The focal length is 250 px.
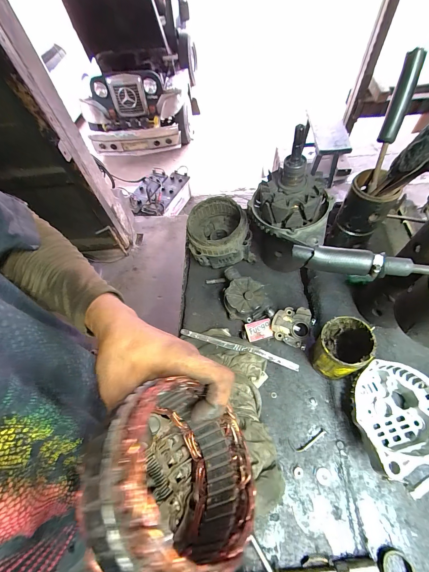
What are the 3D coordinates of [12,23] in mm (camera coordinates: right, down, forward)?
(-686, -890, 840)

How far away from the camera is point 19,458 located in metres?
0.221

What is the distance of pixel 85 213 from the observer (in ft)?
4.739

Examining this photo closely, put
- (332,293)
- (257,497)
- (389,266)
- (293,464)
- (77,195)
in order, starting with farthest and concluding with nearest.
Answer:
(77,195) → (332,293) → (293,464) → (257,497) → (389,266)

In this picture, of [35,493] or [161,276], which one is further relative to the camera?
[161,276]

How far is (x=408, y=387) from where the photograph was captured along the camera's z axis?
38.8 cm

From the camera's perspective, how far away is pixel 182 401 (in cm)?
21.1

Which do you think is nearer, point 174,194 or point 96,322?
point 96,322

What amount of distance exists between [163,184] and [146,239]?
64.1 cm

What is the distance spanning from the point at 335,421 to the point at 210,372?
33.4 cm

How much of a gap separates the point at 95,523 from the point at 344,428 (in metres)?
0.406

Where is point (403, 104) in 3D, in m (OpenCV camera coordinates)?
(0.299, -0.286, 0.391)

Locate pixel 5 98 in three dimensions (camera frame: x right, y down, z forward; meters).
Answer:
(-0.806, -0.721, 0.953)

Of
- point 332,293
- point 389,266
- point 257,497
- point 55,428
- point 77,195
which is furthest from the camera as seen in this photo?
point 77,195

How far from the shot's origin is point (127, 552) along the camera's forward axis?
4.57 inches

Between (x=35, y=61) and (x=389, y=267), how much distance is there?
1394 mm

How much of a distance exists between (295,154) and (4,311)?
40.4 centimetres

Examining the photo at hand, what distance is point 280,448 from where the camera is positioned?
40.2cm

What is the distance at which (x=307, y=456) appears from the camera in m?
0.391

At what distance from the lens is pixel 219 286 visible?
0.576 metres

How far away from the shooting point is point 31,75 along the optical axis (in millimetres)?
939

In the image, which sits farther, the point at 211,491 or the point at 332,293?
the point at 332,293

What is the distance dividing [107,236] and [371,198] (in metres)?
1.503
